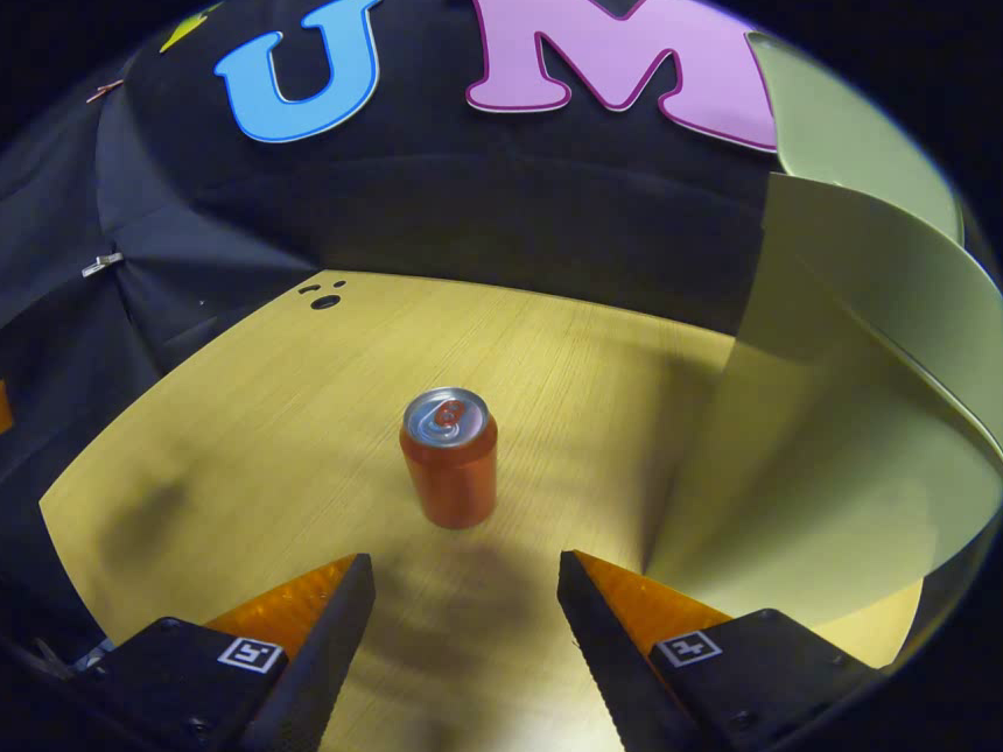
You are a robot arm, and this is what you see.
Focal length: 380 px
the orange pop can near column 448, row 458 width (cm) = 5.5
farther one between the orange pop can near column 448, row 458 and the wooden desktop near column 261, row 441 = wooden desktop
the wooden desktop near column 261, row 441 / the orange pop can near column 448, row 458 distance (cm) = 27.4
